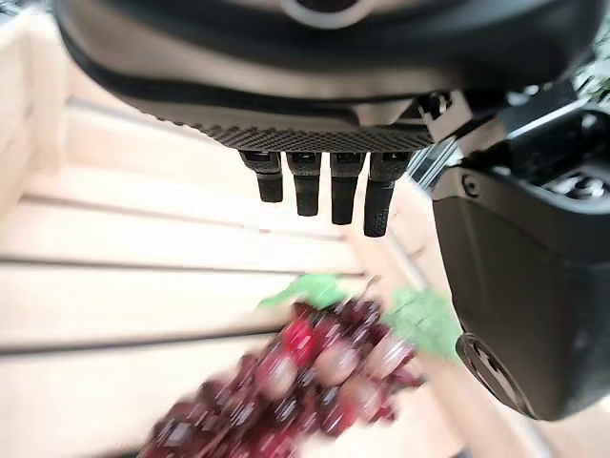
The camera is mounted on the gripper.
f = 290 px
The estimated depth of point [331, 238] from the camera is 416 millimeters.
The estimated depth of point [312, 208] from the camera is 158 millimeters.
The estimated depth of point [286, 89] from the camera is 51 millimeters.
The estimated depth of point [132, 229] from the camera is 281 millimeters.
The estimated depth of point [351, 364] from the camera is 183 millimeters.
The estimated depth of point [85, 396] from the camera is 172 millimeters.
